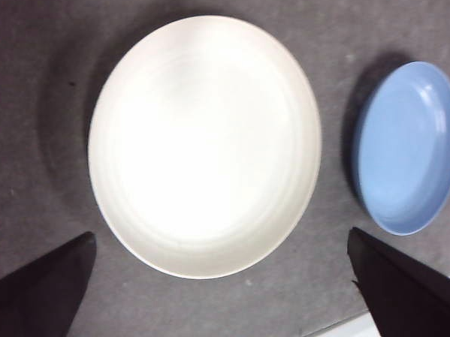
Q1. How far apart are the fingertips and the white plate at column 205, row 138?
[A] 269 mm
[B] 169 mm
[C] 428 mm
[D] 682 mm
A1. [B] 169 mm

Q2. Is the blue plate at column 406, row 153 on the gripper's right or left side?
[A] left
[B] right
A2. [B] right

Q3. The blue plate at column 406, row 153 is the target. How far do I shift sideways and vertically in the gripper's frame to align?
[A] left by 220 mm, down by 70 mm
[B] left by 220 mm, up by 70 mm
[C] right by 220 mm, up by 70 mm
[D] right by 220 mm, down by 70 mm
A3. [D] right by 220 mm, down by 70 mm

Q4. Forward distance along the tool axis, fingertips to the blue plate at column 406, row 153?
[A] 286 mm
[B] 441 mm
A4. [A] 286 mm

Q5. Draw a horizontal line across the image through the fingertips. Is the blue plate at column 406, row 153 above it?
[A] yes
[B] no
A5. [A] yes

